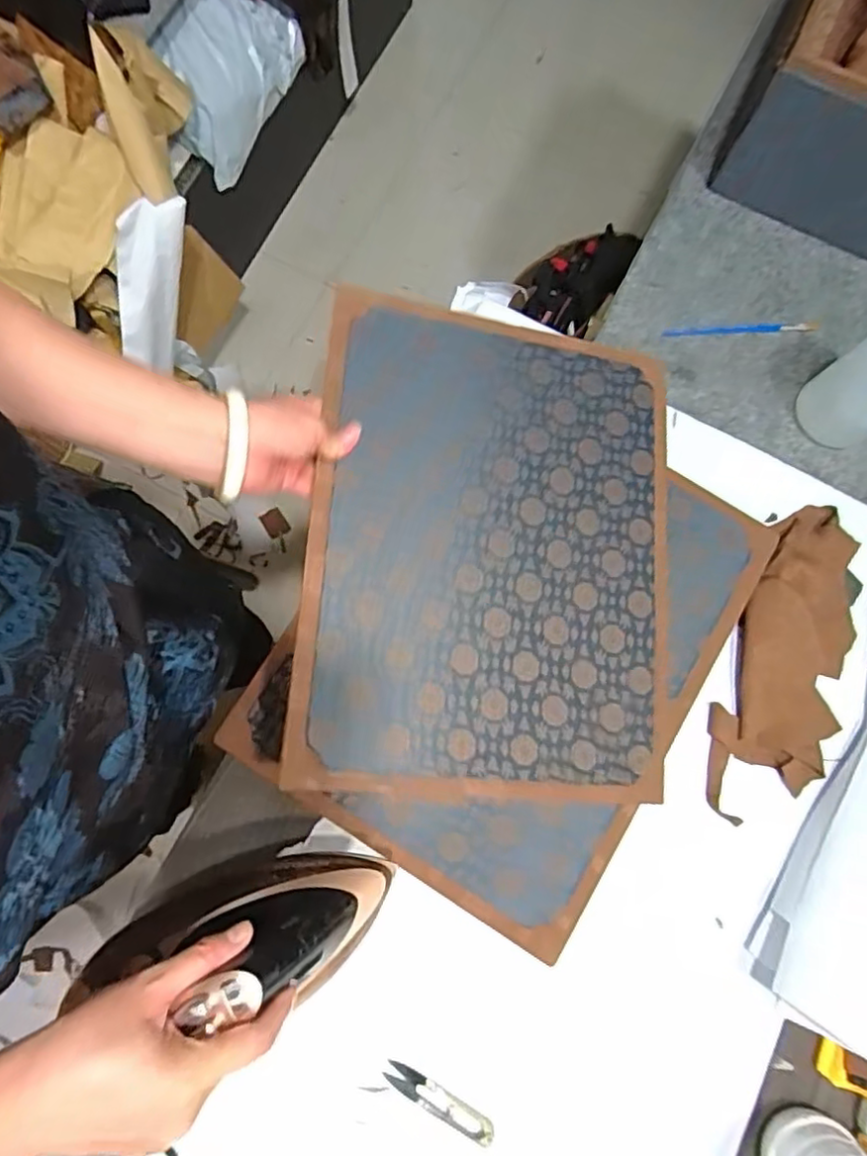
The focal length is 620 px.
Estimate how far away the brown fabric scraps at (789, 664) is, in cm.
61.3
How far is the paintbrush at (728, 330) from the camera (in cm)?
67.6
